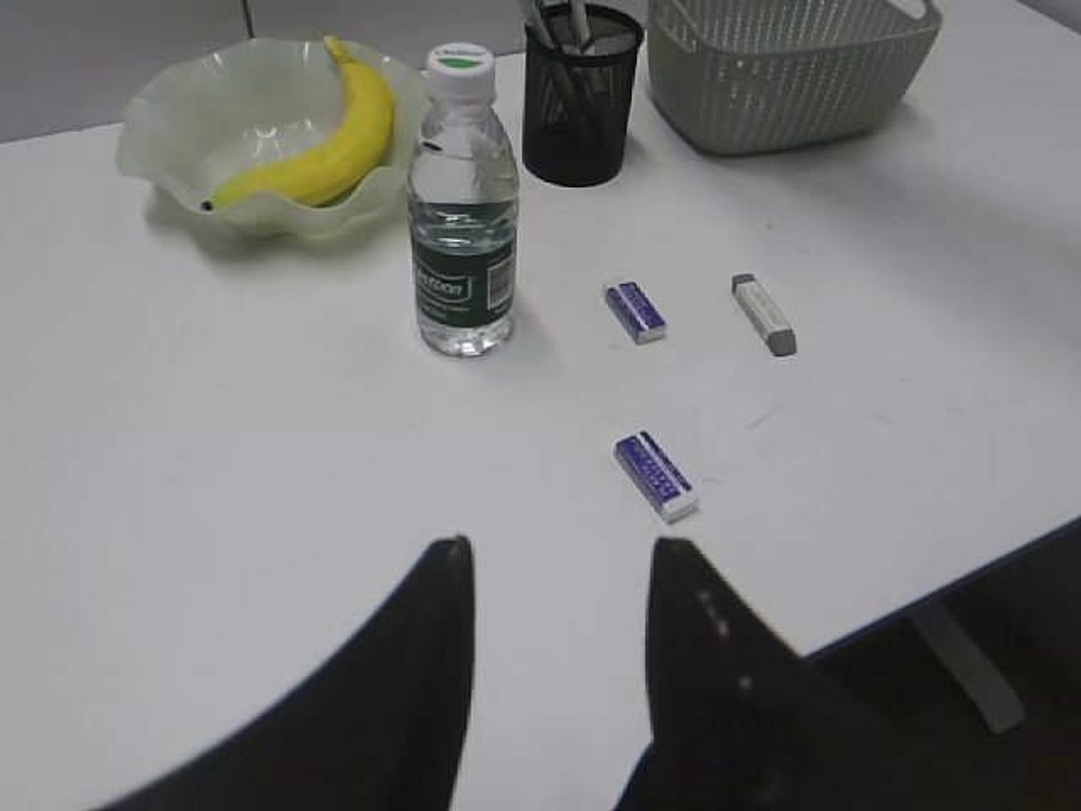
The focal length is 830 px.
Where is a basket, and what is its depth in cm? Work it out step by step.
Location: (752, 76)
Edge pixels: (651, 77), (912, 77)
Size in pixels = 912 - 651 = 261 px
Physical size ~ 19.7 cm
Distance from the camera = focal length * physical size / size in pixels = 830 * 19.7 / 261 = 62.6 cm
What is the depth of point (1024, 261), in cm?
57.8
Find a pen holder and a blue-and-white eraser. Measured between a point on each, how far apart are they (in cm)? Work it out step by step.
Pen holder: pixel (580, 92), depth ~ 55.9 cm
Blue-and-white eraser: pixel (666, 489), depth ~ 41.9 cm
Offset across the image ~ 25.0 cm
Depth offset = 55.9 - 41.9 = 14.0 cm
Distance = sqrt(offset across the image**2 + depth offset**2) = sqrt(25.0**2 + 14.0**2) = 28.7 cm
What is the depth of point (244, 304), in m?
0.508
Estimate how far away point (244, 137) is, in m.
0.620
